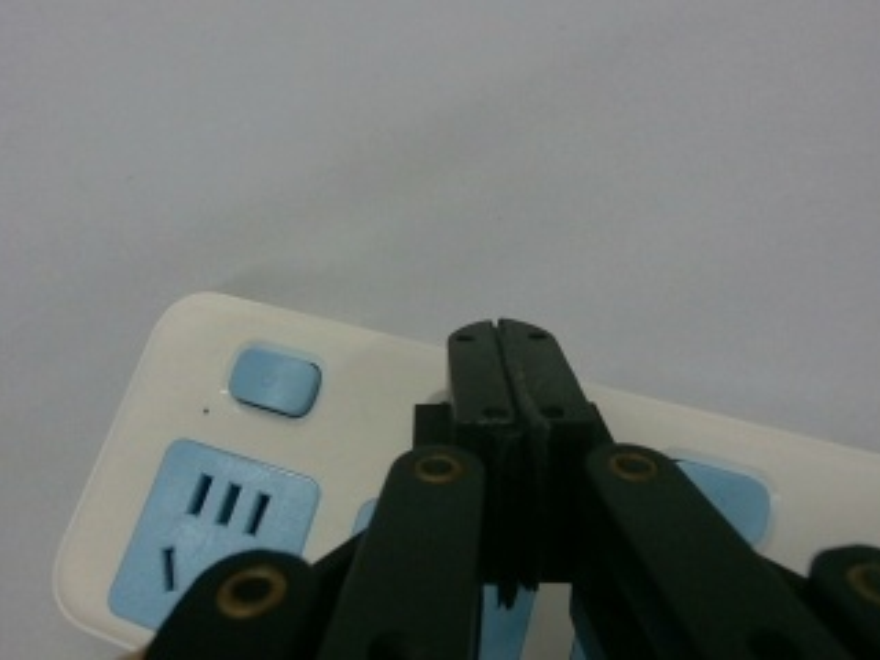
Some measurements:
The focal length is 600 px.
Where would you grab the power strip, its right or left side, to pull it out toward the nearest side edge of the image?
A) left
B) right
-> A)
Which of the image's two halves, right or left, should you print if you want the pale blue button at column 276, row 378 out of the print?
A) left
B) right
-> B)
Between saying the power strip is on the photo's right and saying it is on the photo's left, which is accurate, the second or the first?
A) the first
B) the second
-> B)
